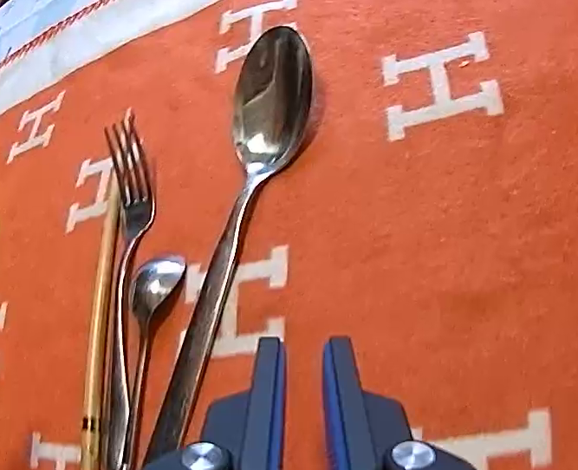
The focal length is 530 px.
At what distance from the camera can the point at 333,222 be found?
19.5 cm

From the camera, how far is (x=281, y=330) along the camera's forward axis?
0.610ft

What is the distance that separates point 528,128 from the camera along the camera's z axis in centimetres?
17.4

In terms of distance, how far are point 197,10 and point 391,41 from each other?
0.442 ft

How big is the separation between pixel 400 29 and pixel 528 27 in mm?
57

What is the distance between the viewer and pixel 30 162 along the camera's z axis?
31.2 centimetres

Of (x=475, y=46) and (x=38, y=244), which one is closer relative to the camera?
(x=475, y=46)

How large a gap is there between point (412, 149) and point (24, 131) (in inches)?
10.76

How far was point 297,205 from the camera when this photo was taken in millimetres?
205

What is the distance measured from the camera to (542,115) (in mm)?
173

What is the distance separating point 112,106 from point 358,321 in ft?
0.659

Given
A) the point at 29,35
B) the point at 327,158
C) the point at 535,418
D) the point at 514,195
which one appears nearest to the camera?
the point at 535,418

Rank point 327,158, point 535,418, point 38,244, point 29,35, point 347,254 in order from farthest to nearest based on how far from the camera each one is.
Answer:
point 29,35
point 38,244
point 327,158
point 347,254
point 535,418

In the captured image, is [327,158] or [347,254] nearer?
[347,254]

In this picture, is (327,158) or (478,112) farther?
(327,158)

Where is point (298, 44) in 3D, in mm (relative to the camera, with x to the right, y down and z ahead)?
(4, -78, 209)

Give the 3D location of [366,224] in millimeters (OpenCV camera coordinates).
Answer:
(28, -4, 188)

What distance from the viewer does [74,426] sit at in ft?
0.691

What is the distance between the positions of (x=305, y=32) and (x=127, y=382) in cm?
17.9

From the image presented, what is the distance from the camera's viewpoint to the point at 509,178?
0.171 meters

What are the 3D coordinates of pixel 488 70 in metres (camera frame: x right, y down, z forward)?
(0.078, -0.064, 0.190)

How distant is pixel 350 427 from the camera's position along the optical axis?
8.9 centimetres

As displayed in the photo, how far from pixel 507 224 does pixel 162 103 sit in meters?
0.186
